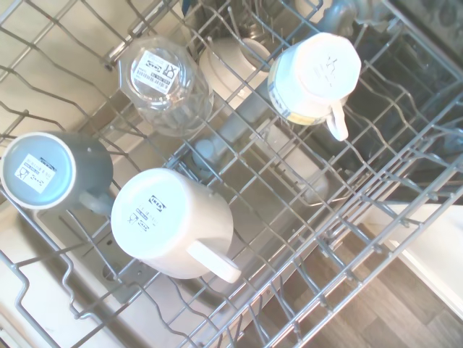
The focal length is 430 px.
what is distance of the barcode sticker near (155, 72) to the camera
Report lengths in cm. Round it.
37 centimetres.

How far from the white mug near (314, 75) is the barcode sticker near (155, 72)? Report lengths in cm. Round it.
14 centimetres.

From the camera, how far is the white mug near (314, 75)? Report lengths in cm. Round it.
38 centimetres.

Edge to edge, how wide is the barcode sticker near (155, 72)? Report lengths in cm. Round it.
3 centimetres.

